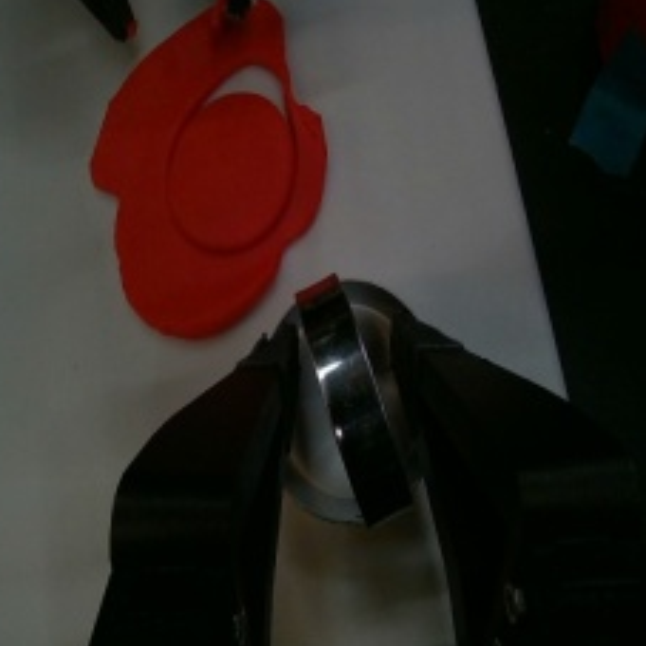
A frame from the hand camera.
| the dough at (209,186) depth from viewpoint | 16.3 cm. |
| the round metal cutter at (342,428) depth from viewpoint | 10.4 cm. |
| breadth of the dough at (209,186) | 8.2 cm. |
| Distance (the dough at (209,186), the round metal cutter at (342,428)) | 9.1 cm. |
